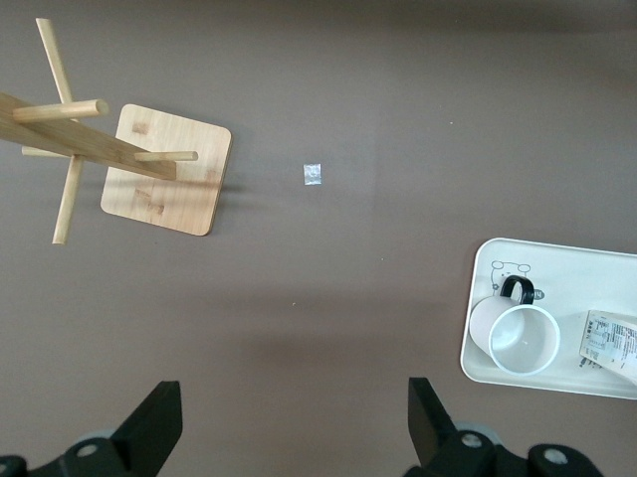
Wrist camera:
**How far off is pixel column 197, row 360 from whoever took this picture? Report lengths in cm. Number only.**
57.7

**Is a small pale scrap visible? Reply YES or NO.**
YES

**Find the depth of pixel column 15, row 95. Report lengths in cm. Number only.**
55.2

